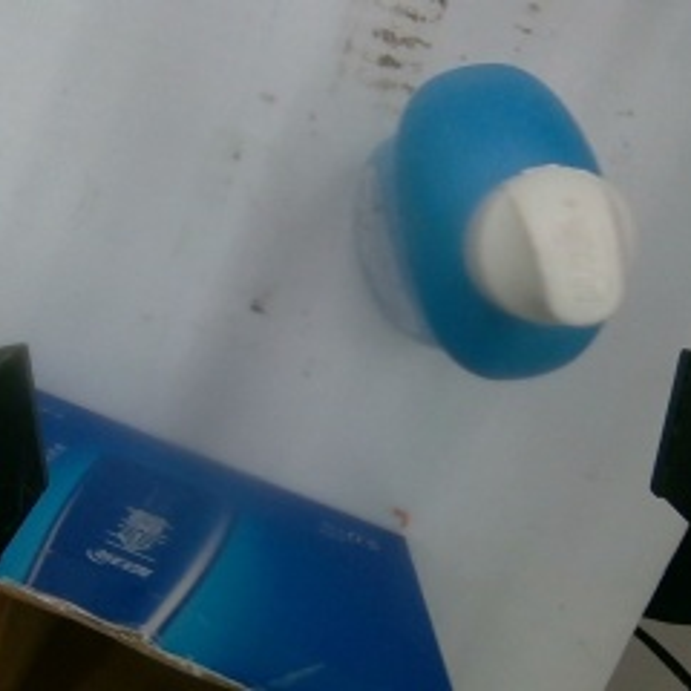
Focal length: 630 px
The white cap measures 3.2 cm across.
